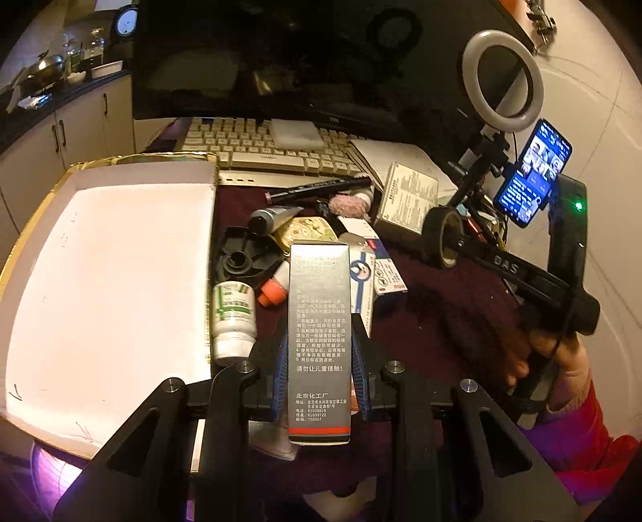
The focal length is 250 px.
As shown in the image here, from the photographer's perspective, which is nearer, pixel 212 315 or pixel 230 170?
pixel 212 315

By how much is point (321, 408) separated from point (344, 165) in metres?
0.352

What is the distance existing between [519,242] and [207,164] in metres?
0.575

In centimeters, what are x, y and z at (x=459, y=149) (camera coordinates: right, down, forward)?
(35.3, -28.2, 49.8)

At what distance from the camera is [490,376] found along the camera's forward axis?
0.215 metres

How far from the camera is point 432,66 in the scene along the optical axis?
1.041 ft

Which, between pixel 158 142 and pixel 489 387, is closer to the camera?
pixel 489 387

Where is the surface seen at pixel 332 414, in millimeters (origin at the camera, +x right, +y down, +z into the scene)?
(6, 61, 86)

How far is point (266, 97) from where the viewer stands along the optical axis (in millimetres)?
331

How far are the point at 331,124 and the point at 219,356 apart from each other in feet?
1.367

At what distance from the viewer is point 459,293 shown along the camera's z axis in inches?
11.45

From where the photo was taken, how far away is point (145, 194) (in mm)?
242

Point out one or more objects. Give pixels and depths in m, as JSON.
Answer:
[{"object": "open white tray", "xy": [108, 280], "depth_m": 0.162}, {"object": "tall silver carton", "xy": [319, 341], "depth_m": 0.098}, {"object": "white pill bottle", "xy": [234, 317], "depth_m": 0.157}, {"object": "cluttered maroon bench", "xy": [441, 313], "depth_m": 0.258}]

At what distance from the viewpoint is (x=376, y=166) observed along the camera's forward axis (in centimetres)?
36.1

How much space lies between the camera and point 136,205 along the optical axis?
0.228m

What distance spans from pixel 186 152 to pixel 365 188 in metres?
0.241

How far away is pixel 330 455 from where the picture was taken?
0.449 ft

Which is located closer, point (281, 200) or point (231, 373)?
point (231, 373)
